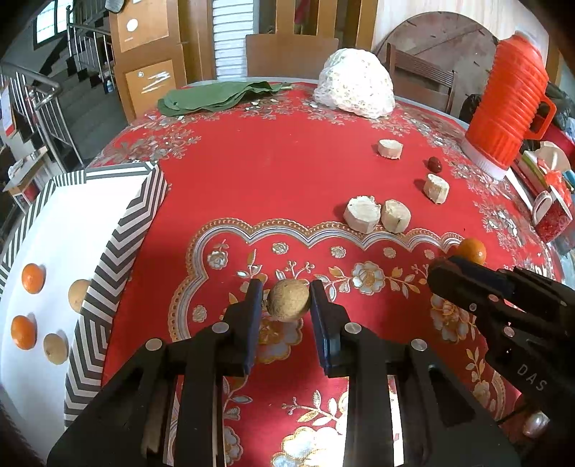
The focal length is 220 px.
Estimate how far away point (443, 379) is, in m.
0.046
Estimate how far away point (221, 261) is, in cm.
15.9
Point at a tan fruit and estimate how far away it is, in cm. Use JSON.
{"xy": [289, 301], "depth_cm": 10.4}
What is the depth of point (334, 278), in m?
0.155
